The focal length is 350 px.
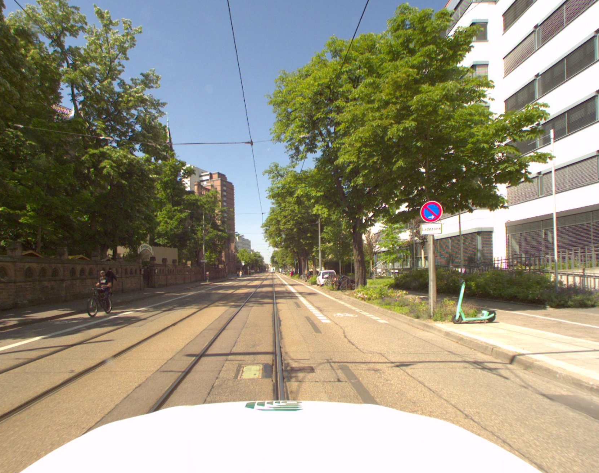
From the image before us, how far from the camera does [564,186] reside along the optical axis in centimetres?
2217

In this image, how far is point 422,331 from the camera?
29.6 ft

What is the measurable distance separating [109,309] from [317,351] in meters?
10.6

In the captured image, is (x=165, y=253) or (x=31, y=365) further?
(x=165, y=253)

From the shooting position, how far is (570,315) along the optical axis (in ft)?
33.2

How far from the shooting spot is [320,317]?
11.1 metres

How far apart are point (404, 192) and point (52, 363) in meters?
12.9

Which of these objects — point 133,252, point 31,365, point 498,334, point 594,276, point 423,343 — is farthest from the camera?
point 133,252

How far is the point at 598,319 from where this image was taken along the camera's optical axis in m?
9.33

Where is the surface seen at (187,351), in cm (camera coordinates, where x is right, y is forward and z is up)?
(-219, 641, -220)

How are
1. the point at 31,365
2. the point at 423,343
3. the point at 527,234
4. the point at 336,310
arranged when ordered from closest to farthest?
the point at 31,365, the point at 423,343, the point at 336,310, the point at 527,234

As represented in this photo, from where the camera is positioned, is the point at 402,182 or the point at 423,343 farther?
the point at 402,182

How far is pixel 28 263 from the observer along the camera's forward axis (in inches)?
582

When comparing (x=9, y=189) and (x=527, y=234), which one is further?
(x=527, y=234)

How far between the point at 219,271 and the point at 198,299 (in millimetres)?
53342

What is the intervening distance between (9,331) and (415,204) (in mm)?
14172

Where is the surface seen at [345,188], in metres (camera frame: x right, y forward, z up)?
(2.19, 18.15, 2.31)

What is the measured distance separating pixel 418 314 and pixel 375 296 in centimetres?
607

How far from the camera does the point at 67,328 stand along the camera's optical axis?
968cm

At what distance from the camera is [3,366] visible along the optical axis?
17.7 feet

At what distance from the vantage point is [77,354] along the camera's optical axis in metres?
6.19

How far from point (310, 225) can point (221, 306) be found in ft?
103

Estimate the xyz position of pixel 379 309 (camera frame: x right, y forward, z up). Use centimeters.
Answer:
(301, 1354, -278)
